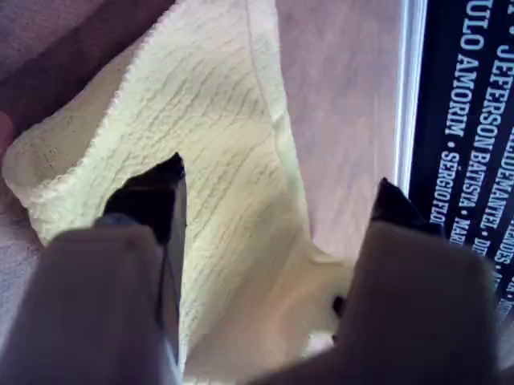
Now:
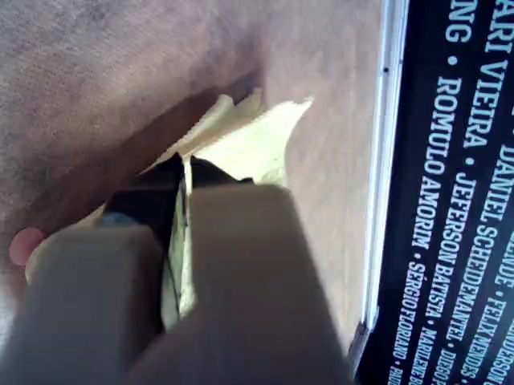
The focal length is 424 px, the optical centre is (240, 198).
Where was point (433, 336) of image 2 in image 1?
[466, 226]
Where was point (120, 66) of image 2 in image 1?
out of view
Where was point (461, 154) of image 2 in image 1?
[504, 22]
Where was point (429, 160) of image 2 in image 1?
[466, 35]
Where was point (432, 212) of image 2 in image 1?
[468, 95]
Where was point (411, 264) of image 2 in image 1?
[444, 154]
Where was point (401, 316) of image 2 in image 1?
[434, 208]
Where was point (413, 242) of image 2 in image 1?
[446, 130]
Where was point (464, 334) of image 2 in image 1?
[500, 220]
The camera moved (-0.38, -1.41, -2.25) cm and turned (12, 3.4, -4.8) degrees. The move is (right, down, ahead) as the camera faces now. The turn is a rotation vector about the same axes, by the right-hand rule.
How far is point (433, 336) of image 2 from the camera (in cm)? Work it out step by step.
Match in image 1: (466, 226)
Lens distortion: small
Without the rotation = (466, 226) rotated by (-12, -3.4, 4.8) degrees = (436, 334)
Disparity in x = 436 - 433 = 3 px, too small to triangulate
Depth by eye ≈ 84.1 cm
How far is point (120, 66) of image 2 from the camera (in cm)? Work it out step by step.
Match in image 1: out of view, so can't triangulate
Depth by eye ≈ 13.9 cm
